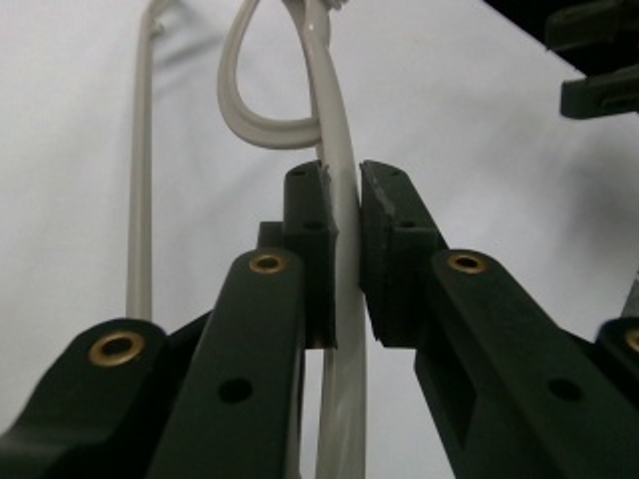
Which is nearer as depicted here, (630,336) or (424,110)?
(630,336)

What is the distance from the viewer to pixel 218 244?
24.2 cm

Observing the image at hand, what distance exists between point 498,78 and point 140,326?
1.318 feet

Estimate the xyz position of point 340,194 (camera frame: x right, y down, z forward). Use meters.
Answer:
(0.005, -0.011, 0.111)

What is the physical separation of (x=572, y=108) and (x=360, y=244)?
205mm

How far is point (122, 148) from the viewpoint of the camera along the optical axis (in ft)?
0.829

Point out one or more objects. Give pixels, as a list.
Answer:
- white hanger (348, 244)

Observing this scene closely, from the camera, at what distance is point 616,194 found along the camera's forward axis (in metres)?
0.357

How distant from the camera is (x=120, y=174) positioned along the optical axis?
0.803ft

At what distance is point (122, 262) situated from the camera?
0.224 metres

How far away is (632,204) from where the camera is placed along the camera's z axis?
0.356 m

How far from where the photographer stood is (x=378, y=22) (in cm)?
37.4

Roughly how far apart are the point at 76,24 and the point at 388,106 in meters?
0.222

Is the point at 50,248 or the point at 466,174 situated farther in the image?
the point at 466,174

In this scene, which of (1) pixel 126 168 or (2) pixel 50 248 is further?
(1) pixel 126 168

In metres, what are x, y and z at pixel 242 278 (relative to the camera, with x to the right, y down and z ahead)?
(-0.013, 0.007, 0.076)

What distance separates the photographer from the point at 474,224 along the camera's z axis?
0.302 m

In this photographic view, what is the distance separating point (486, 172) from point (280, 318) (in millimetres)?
300
